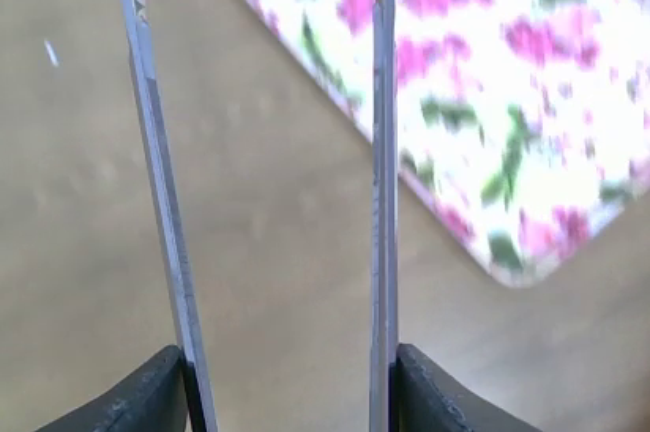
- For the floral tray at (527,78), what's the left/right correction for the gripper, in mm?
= right: 153
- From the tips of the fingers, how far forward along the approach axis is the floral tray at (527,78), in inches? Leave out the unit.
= 10.7
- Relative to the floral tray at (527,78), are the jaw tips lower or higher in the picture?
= lower
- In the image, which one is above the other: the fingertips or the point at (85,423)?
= the fingertips
